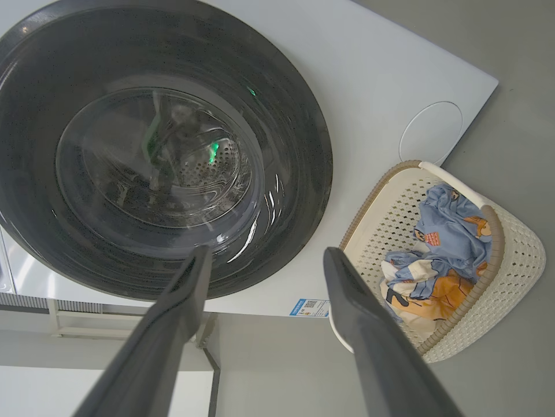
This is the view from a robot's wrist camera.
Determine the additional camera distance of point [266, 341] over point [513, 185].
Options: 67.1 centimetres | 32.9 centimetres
67.1 centimetres

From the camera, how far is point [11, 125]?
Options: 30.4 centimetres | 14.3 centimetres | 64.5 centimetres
30.4 centimetres

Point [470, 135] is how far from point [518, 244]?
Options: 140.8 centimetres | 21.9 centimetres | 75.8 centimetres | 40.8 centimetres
21.9 centimetres

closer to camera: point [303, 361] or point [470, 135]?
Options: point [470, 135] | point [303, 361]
point [470, 135]

